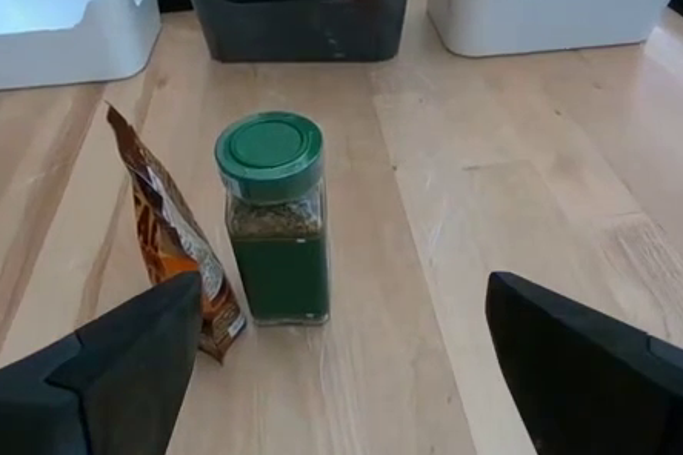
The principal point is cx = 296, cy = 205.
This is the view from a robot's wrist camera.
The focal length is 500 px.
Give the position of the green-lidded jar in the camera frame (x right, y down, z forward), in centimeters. (-1.1, 0.6, 20.7)
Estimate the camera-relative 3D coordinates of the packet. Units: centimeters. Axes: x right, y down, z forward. (-5.0, 2.2, 19.9)
